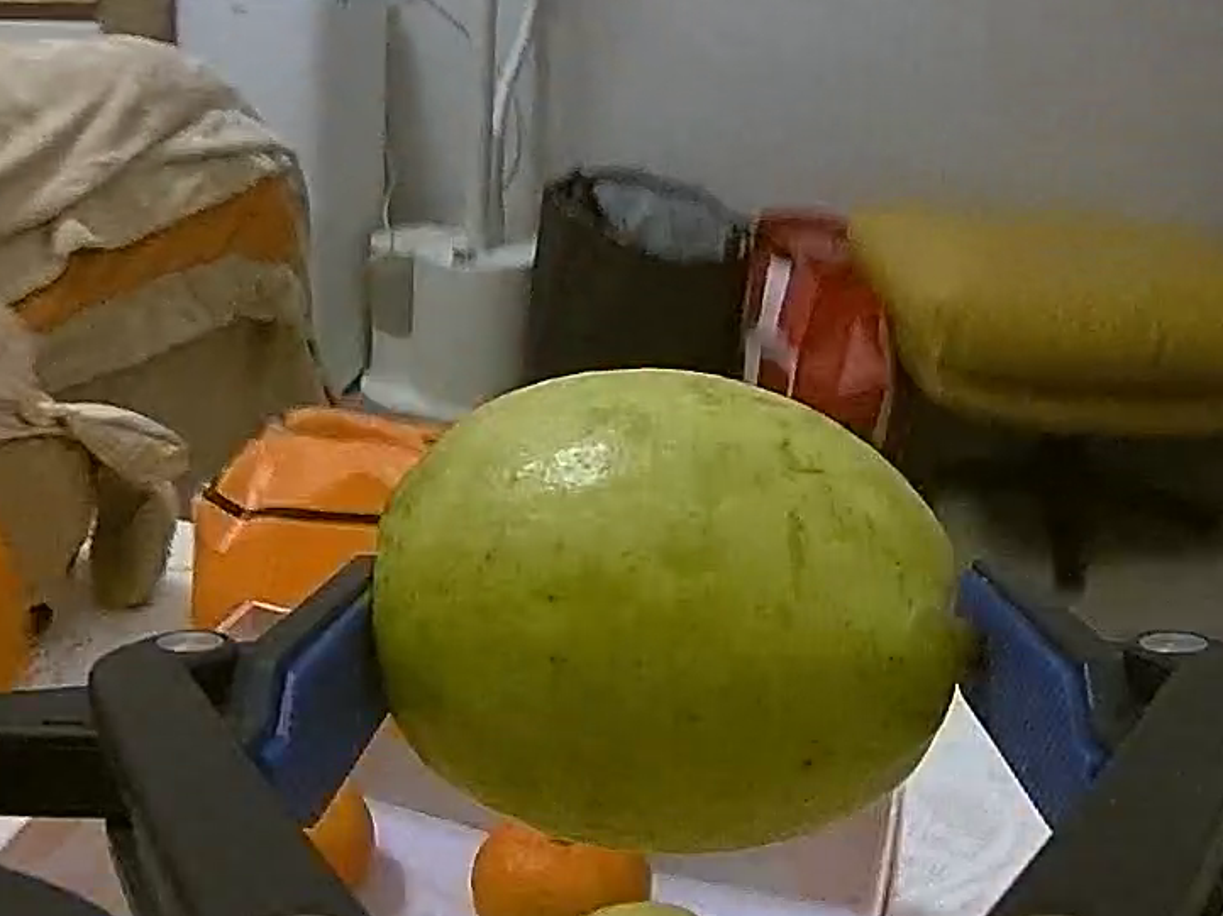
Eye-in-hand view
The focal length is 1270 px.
With fake shallow focus locked on the nearest part of the scene, which of the green fruit @ (658, 603) or the tiny round orange fruit @ (536, 877) would look crisper? the green fruit
Would the lens need a longer focus distance for the green fruit @ (658, 603) than for the tiny round orange fruit @ (536, 877)? no
